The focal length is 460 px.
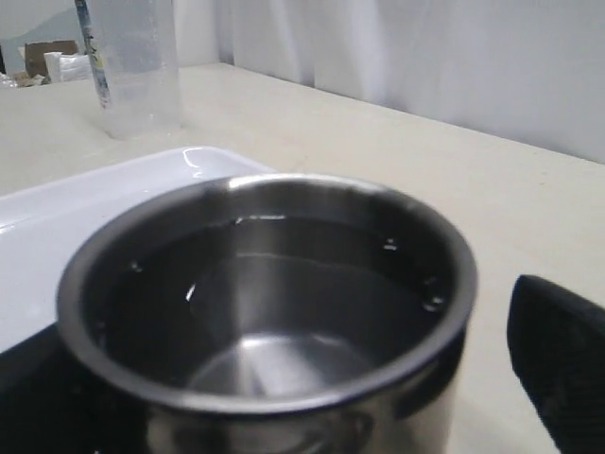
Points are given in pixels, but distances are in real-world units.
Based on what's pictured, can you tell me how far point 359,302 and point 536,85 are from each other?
1.053 feet

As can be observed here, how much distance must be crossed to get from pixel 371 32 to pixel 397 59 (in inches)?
1.58

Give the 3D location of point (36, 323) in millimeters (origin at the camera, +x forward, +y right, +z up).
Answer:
(191, -108, -47)

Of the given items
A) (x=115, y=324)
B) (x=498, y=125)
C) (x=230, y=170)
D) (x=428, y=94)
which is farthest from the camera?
(x=428, y=94)

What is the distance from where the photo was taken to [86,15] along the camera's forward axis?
35.5 cm

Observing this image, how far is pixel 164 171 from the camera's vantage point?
0.32 m

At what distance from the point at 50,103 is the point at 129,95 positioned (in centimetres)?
18.5

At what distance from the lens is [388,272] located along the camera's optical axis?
111mm

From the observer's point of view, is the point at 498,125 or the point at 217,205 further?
the point at 498,125

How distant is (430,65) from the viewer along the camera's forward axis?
1.435 feet

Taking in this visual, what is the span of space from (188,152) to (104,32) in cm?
12.1

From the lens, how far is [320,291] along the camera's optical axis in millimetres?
122

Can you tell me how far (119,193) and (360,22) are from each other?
0.31 meters

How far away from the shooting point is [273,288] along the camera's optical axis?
12.2 centimetres

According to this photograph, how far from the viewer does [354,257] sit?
0.383 ft

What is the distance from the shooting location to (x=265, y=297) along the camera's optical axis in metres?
0.12

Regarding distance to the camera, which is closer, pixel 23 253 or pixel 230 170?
pixel 23 253

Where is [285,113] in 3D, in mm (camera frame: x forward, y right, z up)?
(471, -17, 96)

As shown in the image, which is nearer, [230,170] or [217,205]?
[217,205]

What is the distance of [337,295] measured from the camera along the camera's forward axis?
0.396 feet

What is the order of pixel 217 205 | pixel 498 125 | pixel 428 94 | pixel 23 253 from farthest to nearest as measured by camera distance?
1. pixel 428 94
2. pixel 498 125
3. pixel 23 253
4. pixel 217 205

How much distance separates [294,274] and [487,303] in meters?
0.12

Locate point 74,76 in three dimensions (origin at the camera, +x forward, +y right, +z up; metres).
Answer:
(2.626, -1.272, 0.739)
